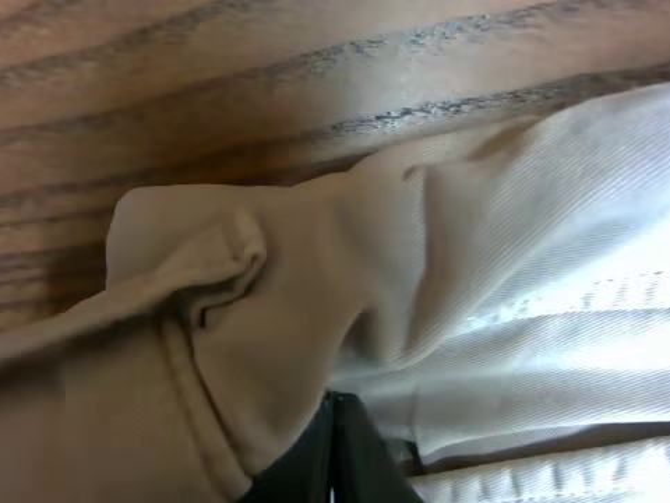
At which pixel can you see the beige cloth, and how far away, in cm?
[222, 308], 9.4 centimeters

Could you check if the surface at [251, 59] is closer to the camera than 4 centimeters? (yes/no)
No

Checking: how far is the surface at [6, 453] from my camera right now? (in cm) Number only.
9.9

